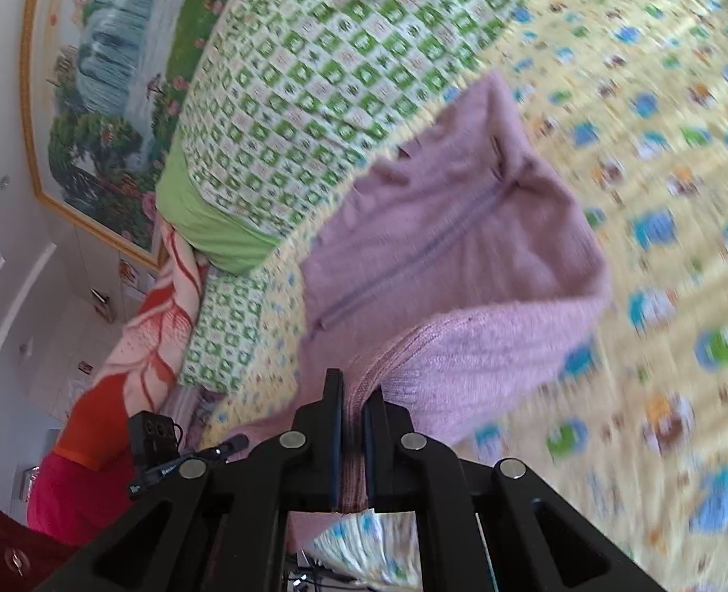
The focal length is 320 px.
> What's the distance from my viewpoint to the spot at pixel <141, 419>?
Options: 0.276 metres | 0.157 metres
0.276 metres
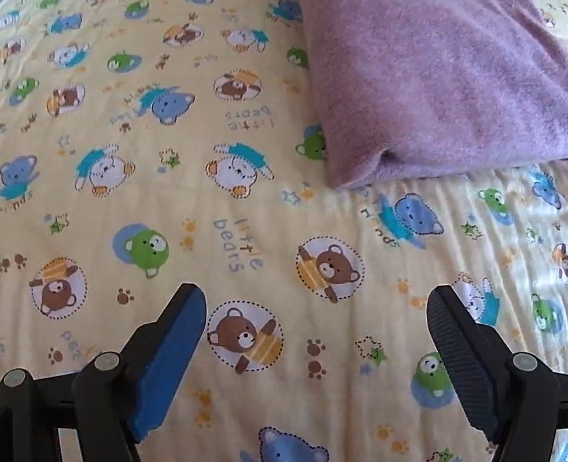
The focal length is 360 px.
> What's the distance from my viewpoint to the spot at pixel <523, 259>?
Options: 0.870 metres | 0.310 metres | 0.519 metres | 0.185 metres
0.185 metres
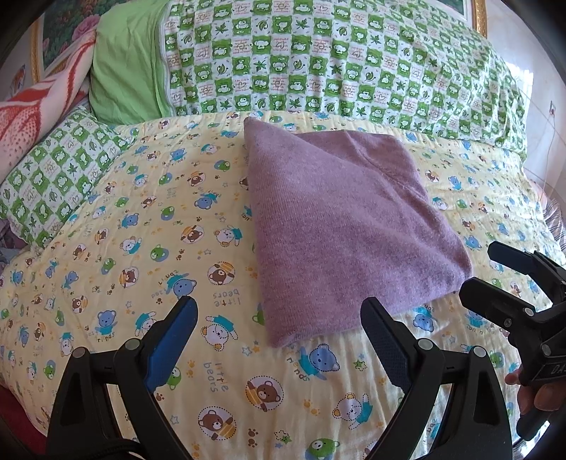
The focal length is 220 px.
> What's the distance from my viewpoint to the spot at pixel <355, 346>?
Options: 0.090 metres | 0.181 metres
0.181 metres
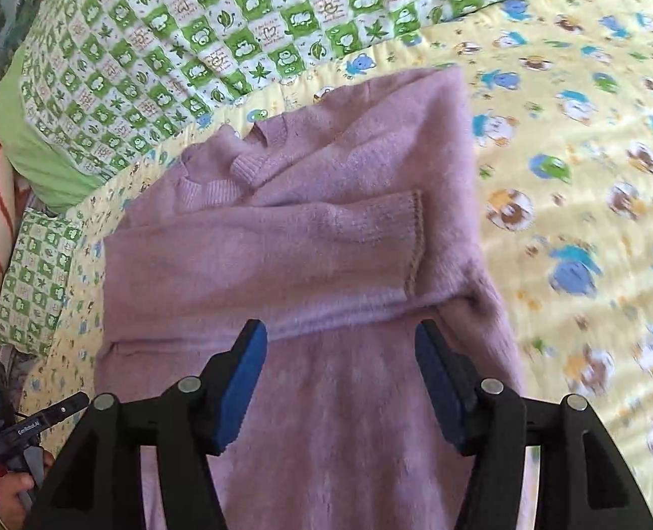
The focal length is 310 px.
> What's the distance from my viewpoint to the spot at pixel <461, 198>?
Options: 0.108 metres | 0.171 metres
0.171 metres
